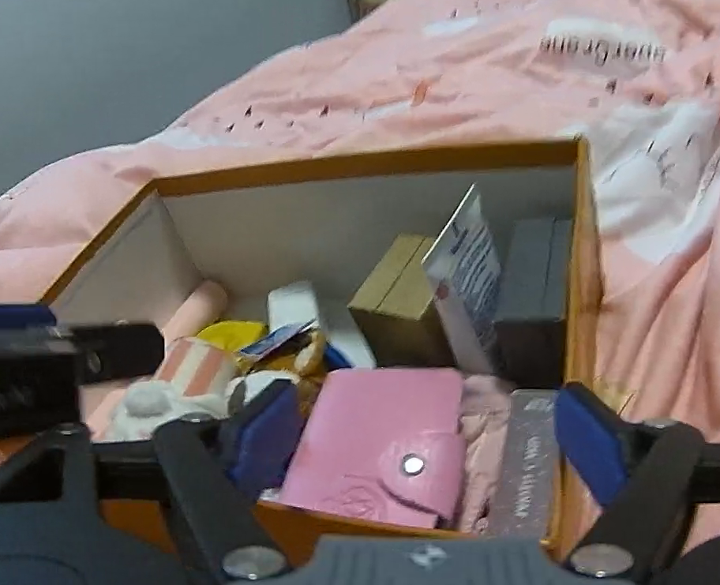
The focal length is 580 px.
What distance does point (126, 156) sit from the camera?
0.532 m

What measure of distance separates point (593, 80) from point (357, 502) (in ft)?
1.951

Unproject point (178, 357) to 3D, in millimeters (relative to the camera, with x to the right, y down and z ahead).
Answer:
(-104, 37, 326)

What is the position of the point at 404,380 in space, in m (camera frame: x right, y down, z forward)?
(0.020, 0.040, 0.270)

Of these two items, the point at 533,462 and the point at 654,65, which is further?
the point at 654,65

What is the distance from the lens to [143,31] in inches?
61.04

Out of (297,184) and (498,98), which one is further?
(498,98)

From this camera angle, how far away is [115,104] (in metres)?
1.542

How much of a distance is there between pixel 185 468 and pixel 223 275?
37.7cm

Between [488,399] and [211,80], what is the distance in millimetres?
1777

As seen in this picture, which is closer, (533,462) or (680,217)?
(533,462)

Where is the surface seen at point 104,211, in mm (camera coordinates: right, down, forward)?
(-211, -63, 452)

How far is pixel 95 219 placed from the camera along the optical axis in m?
0.439

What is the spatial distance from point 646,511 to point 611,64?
2.261 feet

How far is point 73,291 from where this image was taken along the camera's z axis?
347 millimetres

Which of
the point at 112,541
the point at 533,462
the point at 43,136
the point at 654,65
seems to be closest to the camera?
the point at 112,541

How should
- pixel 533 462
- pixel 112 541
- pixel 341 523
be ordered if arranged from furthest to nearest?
pixel 533 462, pixel 341 523, pixel 112 541

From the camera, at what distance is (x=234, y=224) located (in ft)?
1.340

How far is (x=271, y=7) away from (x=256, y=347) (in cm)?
192.0

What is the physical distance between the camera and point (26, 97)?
4.315 feet

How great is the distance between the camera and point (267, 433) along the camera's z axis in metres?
0.119

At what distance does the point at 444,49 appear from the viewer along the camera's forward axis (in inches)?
28.76

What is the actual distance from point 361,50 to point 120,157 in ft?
1.632
